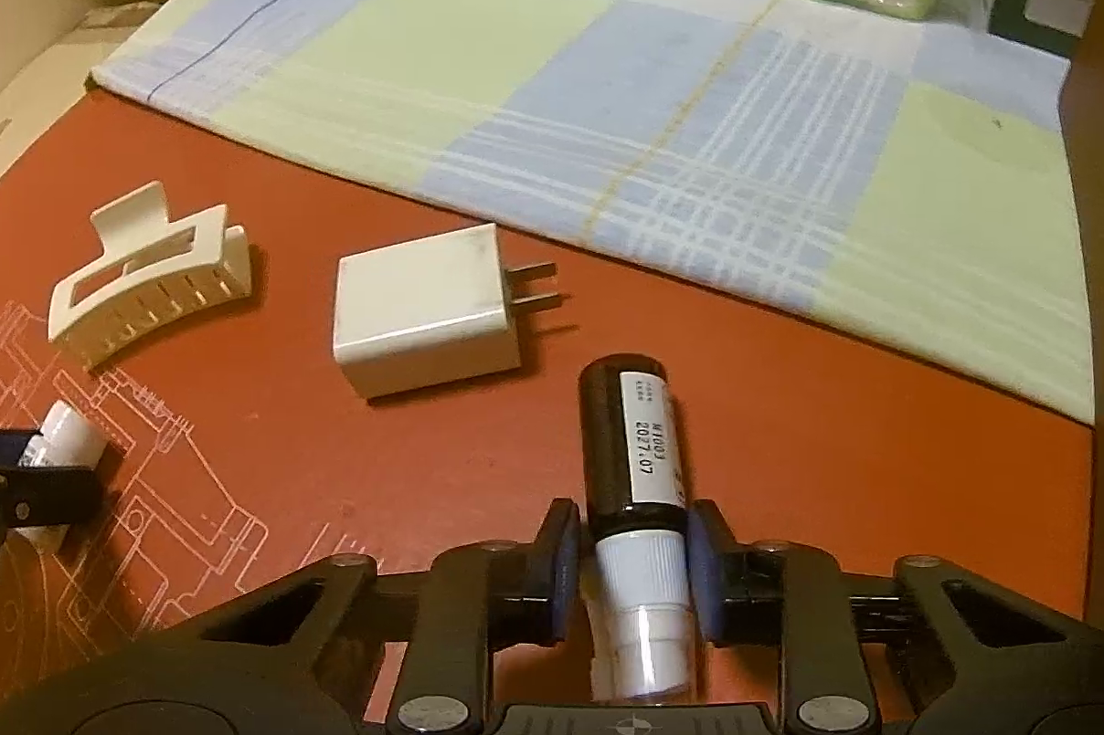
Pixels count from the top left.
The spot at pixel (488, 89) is 0.0 cm above the tabletop.
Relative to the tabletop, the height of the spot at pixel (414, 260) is 2.4 cm.
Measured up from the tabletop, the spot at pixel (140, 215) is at 3.1 cm.
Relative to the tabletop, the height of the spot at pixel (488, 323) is 2.2 cm.
